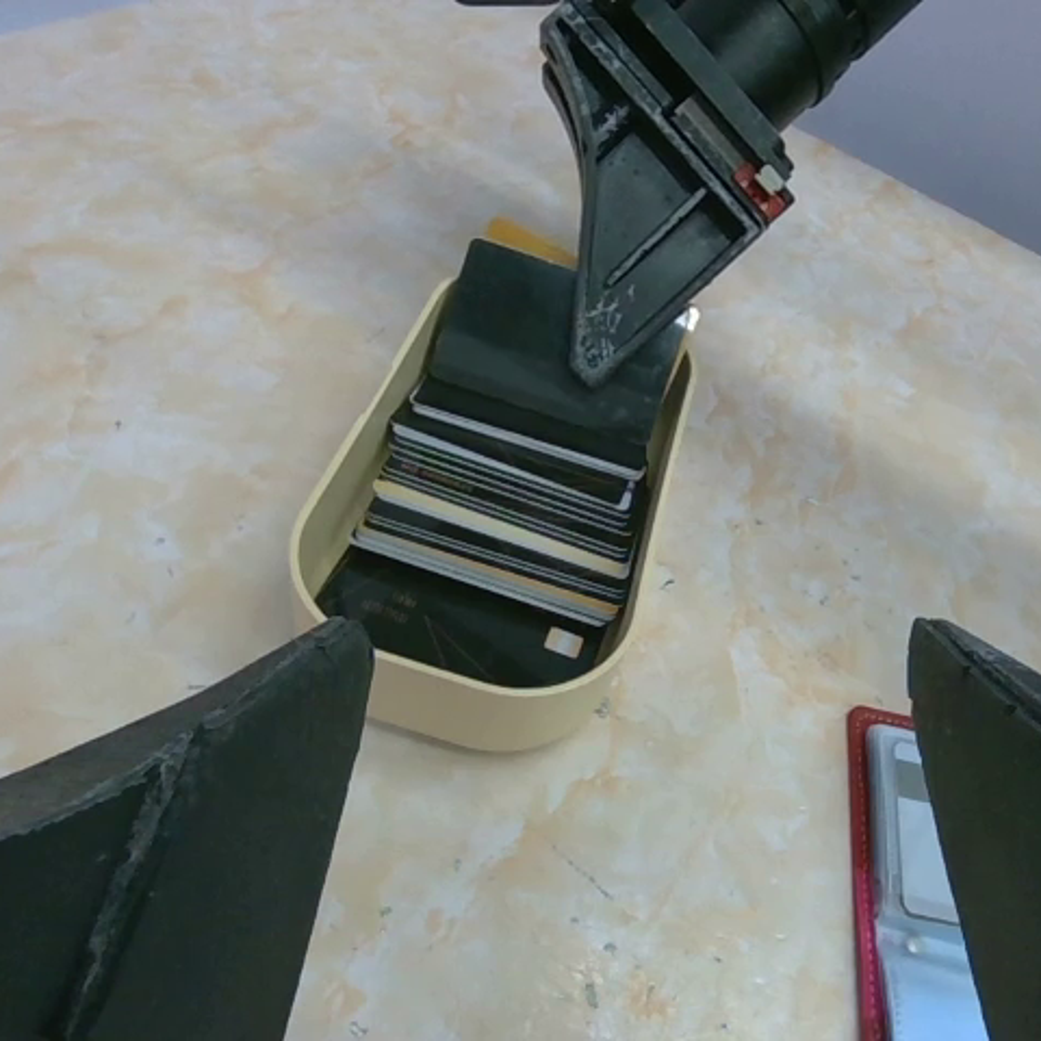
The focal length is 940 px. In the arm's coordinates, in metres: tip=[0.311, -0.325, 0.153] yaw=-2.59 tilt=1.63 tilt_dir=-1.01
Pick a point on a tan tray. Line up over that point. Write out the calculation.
Tan tray: at (486, 716)
Spot straight below the gripper: (529, 946)
Error right in the picture ≈ -0.019 m
Error up in the picture ≈ 0.048 m
Picture right, in the arm's axes = (cos(yaw), sin(yaw)) = (cos(-2.59), sin(-2.59)) = (-0.852, -0.524)
Picture up, in the arm's axes = (-sin(yaw), cos(yaw)) = (0.524, -0.852)
Move = error right × picture right + error up × picture up = -0.019 × (-0.852, -0.524) + 0.048 × (0.524, -0.852) = (0.041, -0.031) m
Goal = tip + move = (0.311, -0.325) + (0.041, -0.031) = (0.352, -0.356) m
Distance to move = √(0.041² + (-0.031)²) = 0.051 m
Lined up already (within 0.02 m)? 0.051 ≥ 0.02, so no
